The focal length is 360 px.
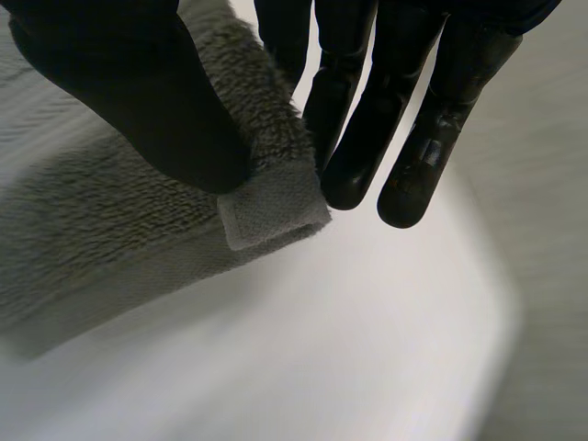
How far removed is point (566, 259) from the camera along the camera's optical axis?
21.43 inches

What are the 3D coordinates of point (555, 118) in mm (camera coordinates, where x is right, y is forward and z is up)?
(370, 501, 139)

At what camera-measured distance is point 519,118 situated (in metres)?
0.527

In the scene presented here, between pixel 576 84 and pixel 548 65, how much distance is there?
4.2 centimetres

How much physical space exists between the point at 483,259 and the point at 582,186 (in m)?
0.182

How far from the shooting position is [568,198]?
0.520 meters

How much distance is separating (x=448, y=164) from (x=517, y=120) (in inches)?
4.68

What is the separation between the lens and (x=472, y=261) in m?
0.610

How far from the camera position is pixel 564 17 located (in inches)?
18.26

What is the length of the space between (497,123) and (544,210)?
0.150 metres

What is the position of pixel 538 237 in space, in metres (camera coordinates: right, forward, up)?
(0.387, 0.559, -0.031)

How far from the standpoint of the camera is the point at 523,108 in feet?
1.708

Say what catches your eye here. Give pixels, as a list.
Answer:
- towel (275, 207)

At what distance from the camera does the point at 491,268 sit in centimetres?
61.9

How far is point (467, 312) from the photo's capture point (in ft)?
1.776
